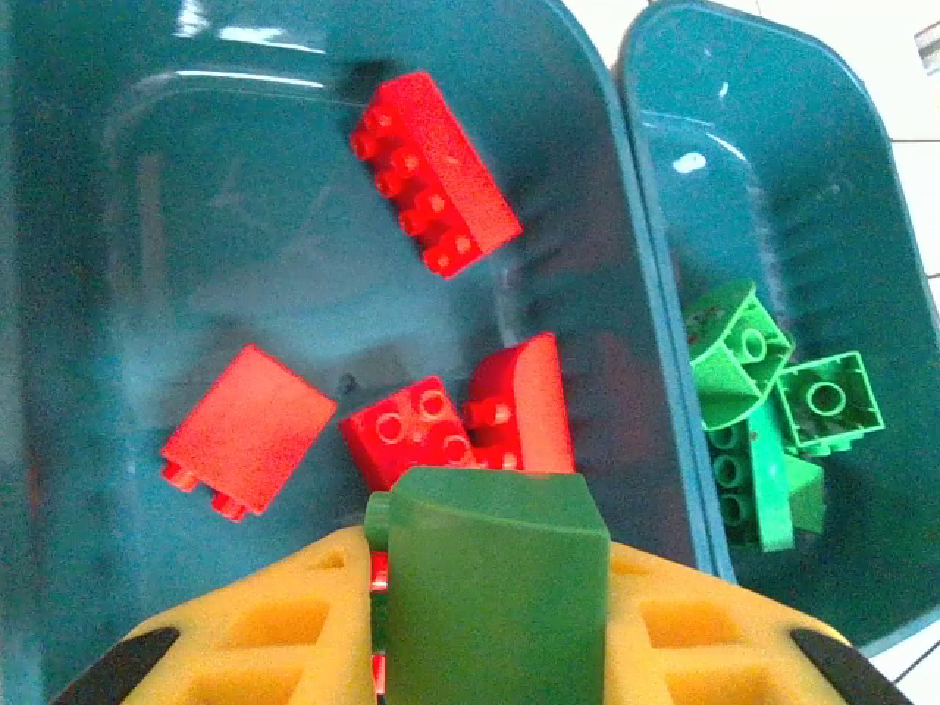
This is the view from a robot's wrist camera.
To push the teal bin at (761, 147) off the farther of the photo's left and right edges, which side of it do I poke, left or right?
right
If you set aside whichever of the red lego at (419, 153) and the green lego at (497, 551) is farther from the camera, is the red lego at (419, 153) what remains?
no
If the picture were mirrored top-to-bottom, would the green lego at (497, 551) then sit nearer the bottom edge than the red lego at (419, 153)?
no
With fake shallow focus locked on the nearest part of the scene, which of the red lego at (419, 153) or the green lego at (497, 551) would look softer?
the red lego
